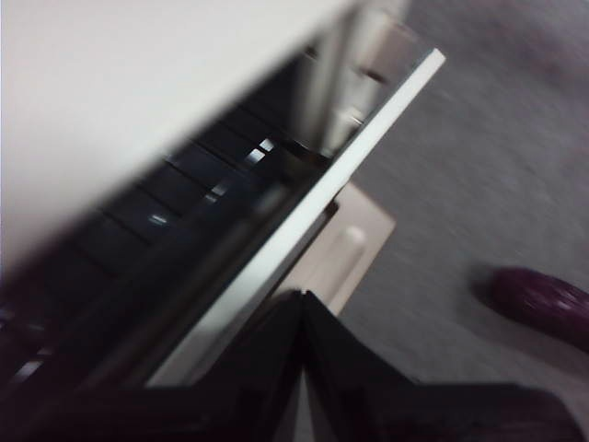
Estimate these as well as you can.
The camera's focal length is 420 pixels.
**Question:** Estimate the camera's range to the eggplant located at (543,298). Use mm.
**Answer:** 311 millimetres.

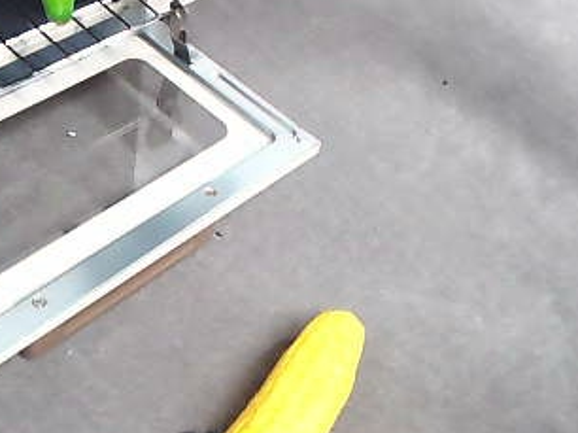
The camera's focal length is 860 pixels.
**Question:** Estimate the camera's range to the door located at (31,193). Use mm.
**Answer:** 512 millimetres.

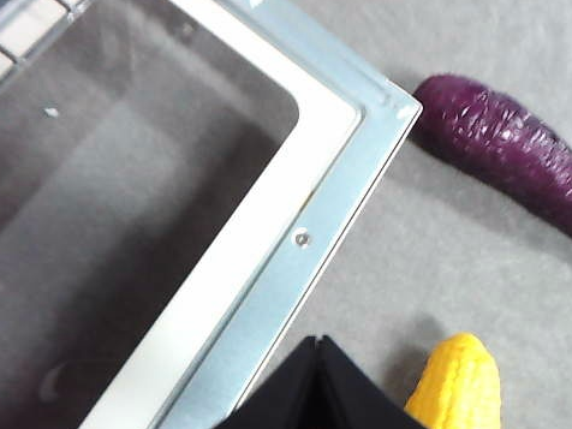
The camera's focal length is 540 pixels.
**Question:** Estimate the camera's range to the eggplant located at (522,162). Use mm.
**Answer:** 281 millimetres.

